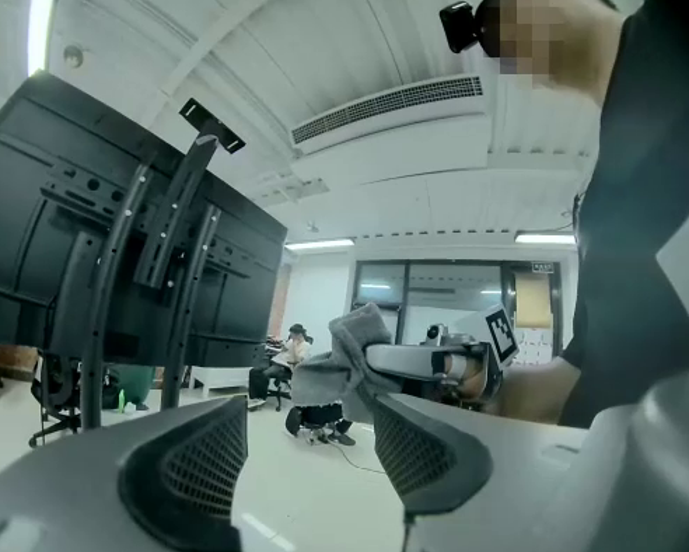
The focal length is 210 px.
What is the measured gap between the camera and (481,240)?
3.132m

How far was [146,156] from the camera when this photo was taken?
433 mm

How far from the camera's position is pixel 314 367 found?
0.179m

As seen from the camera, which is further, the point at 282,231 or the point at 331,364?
the point at 282,231

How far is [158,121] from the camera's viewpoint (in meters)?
1.393

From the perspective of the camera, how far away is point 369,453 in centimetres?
182.9

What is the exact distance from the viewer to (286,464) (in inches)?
53.52

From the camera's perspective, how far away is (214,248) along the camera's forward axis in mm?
589

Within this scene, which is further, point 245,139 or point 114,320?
point 245,139

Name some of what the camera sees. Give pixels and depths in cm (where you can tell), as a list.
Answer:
- cloth [348,348]: 17.7 cm
- stand [102,311]

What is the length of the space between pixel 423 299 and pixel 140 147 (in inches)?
153.42

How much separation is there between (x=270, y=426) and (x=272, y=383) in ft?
3.236

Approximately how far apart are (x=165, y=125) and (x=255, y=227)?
202.0 centimetres

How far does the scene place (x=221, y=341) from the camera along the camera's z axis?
25.67 inches

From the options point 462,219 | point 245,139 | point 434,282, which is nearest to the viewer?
point 245,139

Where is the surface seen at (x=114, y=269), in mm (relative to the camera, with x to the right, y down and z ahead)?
(-484, -27, 297)

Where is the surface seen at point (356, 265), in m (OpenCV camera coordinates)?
(0.239, -0.211, 4.248)

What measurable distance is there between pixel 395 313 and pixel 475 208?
2.066m
